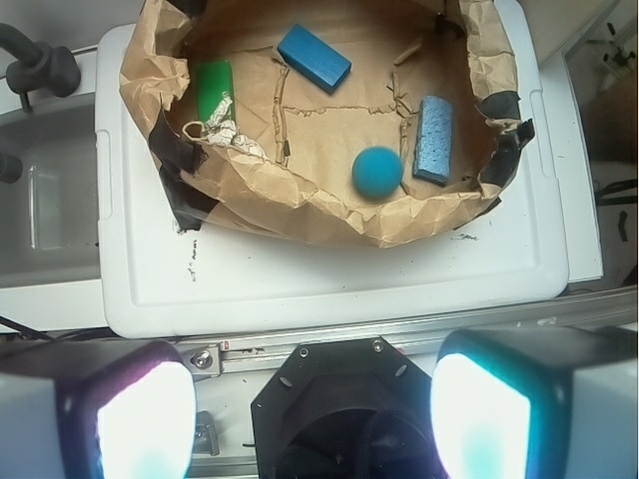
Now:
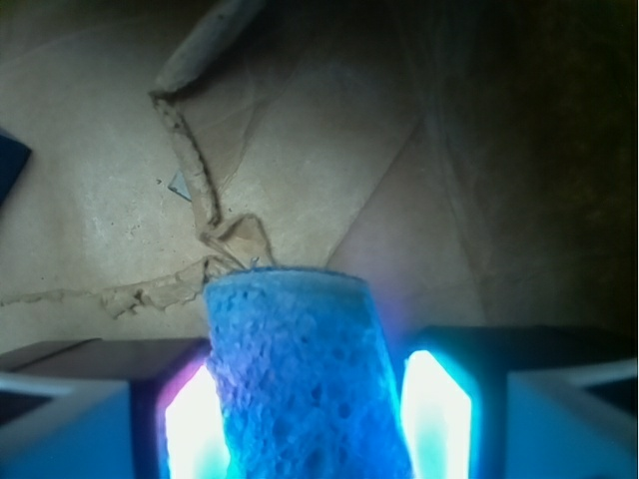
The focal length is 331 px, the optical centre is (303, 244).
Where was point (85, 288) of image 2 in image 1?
[364, 106]
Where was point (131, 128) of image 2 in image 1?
[378, 70]
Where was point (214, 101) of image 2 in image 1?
[400, 67]
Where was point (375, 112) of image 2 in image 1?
[438, 75]
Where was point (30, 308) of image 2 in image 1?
[349, 109]
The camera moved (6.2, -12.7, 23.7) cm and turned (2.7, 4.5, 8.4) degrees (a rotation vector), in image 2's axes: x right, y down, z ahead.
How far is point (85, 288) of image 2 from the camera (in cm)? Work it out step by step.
In image 1: (364, 106)
Lens distortion: too large to triangulate
Depth by eye ≈ 7.0 cm
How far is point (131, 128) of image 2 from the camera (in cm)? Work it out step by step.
In image 1: (378, 70)
Lens distortion: small
Without the rotation = (378, 70) rotated by (-2.7, -4.5, -8.4) degrees = (326, 84)
Shift in x = 326 − 131 = 195 px
Pixels from centre = 326 − 303 = 23 px
Depth = (focal length × move right − pixels from centre × move ahead) / shift = (331 × 6.2 − 23 × 23.7) / 195 = (2052.2 − 545.1) / 195 = 1507.1 / 195 = 7.7 cm
